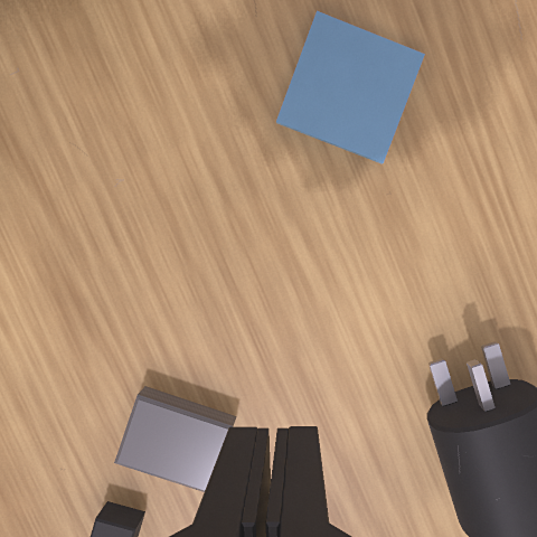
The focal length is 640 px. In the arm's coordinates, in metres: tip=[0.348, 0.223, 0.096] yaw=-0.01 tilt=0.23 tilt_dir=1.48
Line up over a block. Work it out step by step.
Block: at (173, 439)
Going straight down, the gripper lands at: (292, 344)
Error right in the image ~ -0.046 m
Error up in the image ~ -0.034 m
Image right, in the arm's axes = (cos(yaw), sin(yaw)) = (cos(-0.01), sin(-0.01)) = (1.000, -0.010)
Image up, in the arm's axes = (-sin(yaw), cos(yaw)) = (0.010, 1.000)
Move = error right * image right + error up * image up = -0.046 * (1.000, -0.010) + (-0.034) * (0.010, 1.000) = (-0.046, -0.034) m
Goal = tip + move = (0.348, 0.223) + (-0.046, -0.034) = (0.302, 0.189) m
Distance to move = sqrt((-0.046)**2 + (-0.034)**2) = 0.057 m
Already lined up (within 0.02 m)? 0.057 >= 0.02, so no
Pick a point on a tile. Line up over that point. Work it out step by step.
Tile: at (349, 87)
Going straight down, the gripper lands at: (292, 344)
Error right in the image ~ 0.023 m
Error up in the image ~ 0.102 m
Image right, in the arm's axes = (cos(yaw), sin(yaw)) = (cos(-0.01), sin(-0.01)) = (1.000, -0.010)
Image up, in the arm's axes = (-sin(yaw), cos(yaw)) = (0.010, 1.000)
Move = error right * image right + error up * image up = 0.023 * (1.000, -0.010) + 0.102 * (0.010, 1.000) = (0.024, 0.102) m
Goal = tip + move = (0.348, 0.223) + (0.024, 0.102) = (0.372, 0.325) m
Distance to move = sqrt(0.024**2 + 0.102**2) = 0.105 m
Already lined up (within 0.02 m)? 0.105 >= 0.02, so no
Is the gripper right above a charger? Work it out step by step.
Charger: at (499, 452)
Going straight down, the gripper lands at: (292, 344)
Error right in the image ~ 0.073 m
Error up in the image ~ -0.030 m
Image right, in the arm's axes = (cos(yaw), sin(yaw)) = (cos(-0.01), sin(-0.01)) = (1.000, -0.010)
Image up, in the arm's axes = (-sin(yaw), cos(yaw)) = (0.010, 1.000)
Move = error right * image right + error up * image up = 0.073 * (1.000, -0.010) + (-0.030) * (0.010, 1.000) = (0.073, -0.031) m
Goal = tip + move = (0.348, 0.223) + (0.073, -0.031) = (0.421, 0.192) m
Distance to move = sqrt(0.073**2 + (-0.031)**2) = 0.079 m
Lined up (within 0.02 m)? 0.079 >= 0.02, so no
